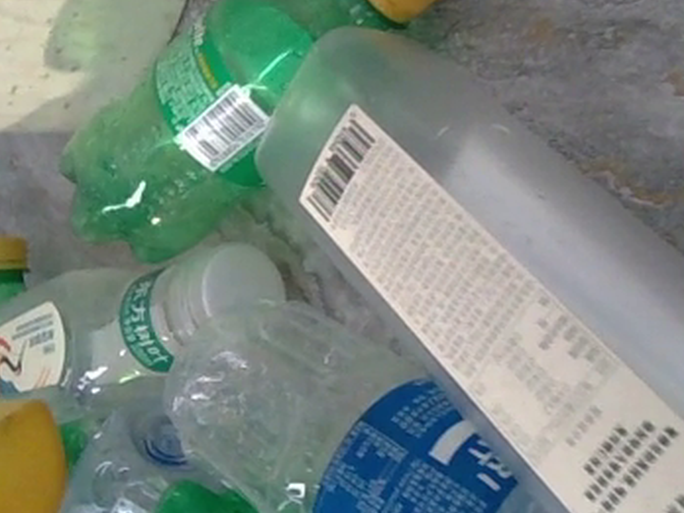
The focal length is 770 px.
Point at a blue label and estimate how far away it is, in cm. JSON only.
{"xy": [411, 496], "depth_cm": 18.2}
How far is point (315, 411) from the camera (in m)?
0.209
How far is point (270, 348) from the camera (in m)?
0.231
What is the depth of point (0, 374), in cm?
31.4
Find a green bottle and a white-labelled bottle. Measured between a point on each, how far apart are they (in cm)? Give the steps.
Green bottle: pixel (162, 162), depth ≈ 26.1 cm
White-labelled bottle: pixel (563, 325), depth ≈ 16.1 cm
Offset across the image ≈ 12.4 cm
Depth offset = 26.1 - 16.1 = 10.0 cm
Straight-line distance = √(offset across the image² + depth offset²) = √(12.4² + 10.0²) = 15.9 cm
